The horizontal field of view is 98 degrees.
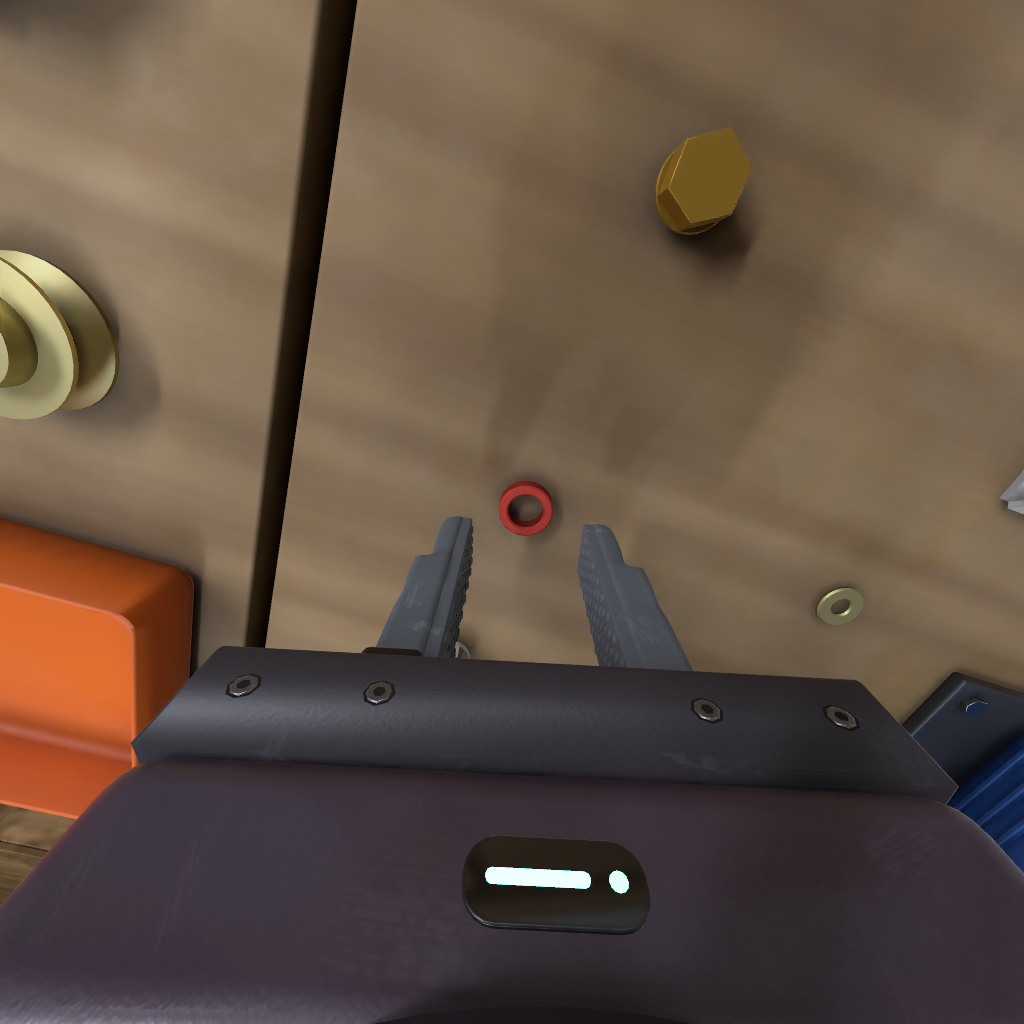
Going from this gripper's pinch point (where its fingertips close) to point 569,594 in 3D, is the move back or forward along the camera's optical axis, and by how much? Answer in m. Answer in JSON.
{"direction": "forward", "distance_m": 0.055}

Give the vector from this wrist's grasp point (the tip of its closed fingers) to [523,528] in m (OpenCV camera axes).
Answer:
(0.000, -0.005, 0.032)

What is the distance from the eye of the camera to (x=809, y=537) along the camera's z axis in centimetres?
20.4

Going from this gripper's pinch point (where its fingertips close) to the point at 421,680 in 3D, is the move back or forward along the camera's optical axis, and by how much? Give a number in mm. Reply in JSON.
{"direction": "back", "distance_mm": 93}

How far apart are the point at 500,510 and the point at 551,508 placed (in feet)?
0.073

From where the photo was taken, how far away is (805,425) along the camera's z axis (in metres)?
0.183

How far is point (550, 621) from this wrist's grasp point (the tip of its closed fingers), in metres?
0.077

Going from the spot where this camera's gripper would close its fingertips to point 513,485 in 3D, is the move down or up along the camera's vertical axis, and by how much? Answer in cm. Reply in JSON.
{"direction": "up", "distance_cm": 2.4}

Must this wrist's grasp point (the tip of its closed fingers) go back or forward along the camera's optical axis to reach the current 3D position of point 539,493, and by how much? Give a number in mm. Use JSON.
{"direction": "forward", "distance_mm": 25}

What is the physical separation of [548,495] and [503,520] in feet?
0.074

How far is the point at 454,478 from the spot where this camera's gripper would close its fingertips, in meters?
0.052

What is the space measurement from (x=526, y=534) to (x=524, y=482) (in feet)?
0.077

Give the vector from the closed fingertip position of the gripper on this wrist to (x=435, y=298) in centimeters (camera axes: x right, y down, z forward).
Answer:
(-3.4, -9.3, 0.3)

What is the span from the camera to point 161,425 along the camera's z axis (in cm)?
18.8

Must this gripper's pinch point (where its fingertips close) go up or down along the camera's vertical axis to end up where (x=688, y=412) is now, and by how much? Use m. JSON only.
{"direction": "up", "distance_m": 0.053}

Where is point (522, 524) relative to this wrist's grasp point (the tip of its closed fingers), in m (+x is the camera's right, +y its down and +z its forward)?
(-0.001, -0.006, 0.035)

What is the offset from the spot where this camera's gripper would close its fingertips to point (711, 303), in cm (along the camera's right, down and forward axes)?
(7.0, -9.0, 0.2)

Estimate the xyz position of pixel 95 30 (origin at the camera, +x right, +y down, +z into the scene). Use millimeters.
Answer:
(-130, -151, 137)

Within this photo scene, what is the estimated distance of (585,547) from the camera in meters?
0.152

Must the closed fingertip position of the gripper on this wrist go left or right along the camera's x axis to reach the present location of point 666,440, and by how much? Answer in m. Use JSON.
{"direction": "right", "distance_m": 0.060}
